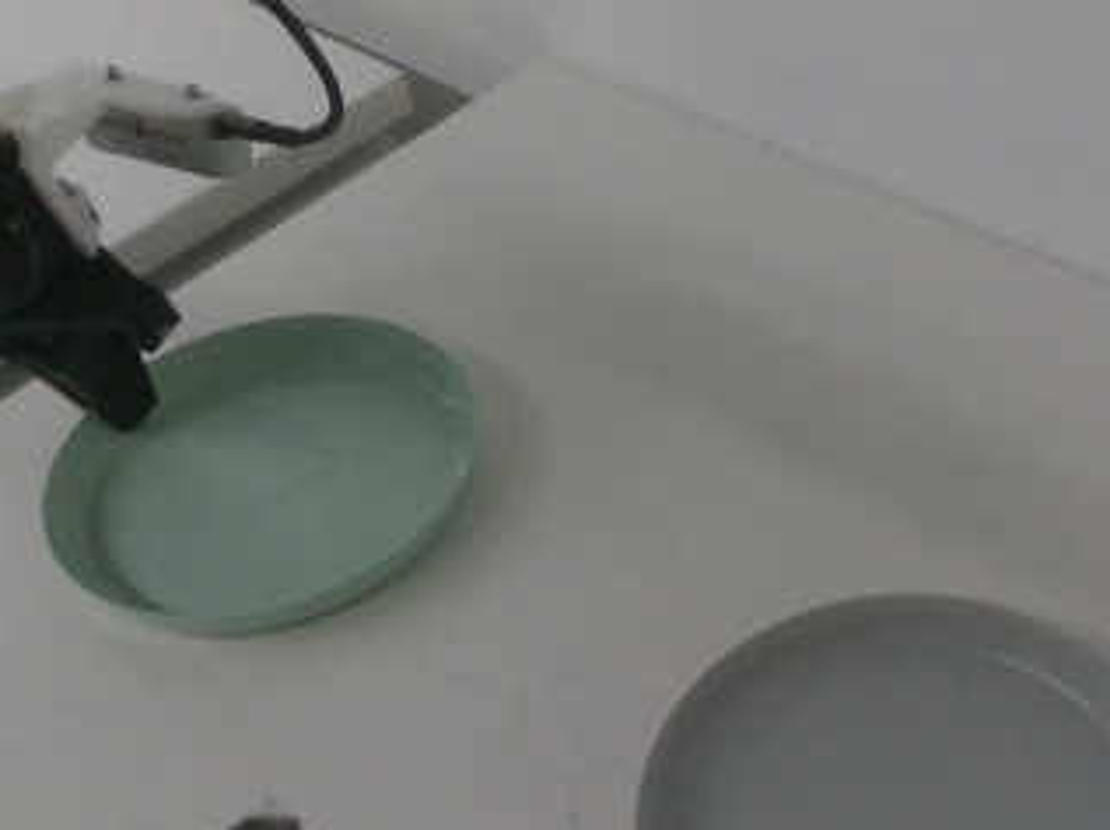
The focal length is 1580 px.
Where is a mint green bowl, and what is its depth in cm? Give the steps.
Location: (239, 516)
Edges: (45, 530), (473, 423)
Size in the image = √((473 - 45)² + (530 - 423)²) = 441 px
Actual size ≈ 18.2 cm
Distance = focal length · actual size / size in the image = 1580 · 18.2 / 441 = 65.2 cm
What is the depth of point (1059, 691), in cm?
57.2
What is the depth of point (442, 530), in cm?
66.1
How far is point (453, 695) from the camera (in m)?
0.598
